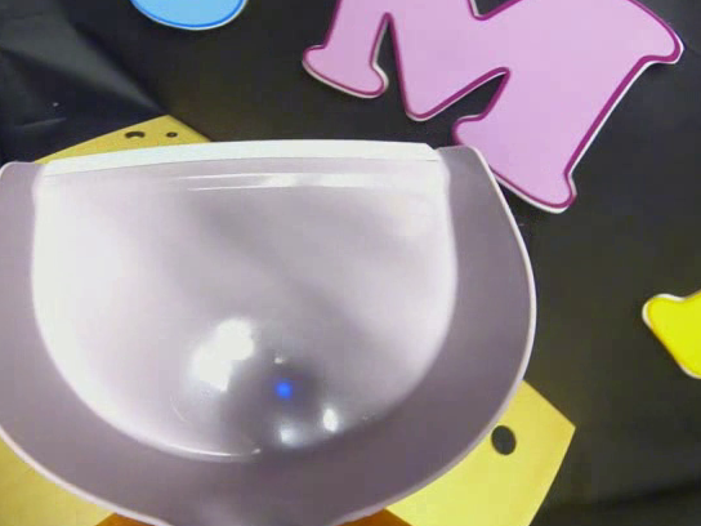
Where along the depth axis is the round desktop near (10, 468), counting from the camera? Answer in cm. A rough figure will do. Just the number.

28

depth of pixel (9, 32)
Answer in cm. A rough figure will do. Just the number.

60

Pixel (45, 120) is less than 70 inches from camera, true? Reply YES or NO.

YES

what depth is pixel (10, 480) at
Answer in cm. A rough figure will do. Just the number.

27

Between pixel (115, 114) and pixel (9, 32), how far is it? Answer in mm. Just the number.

410

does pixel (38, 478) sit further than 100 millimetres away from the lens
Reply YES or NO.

YES

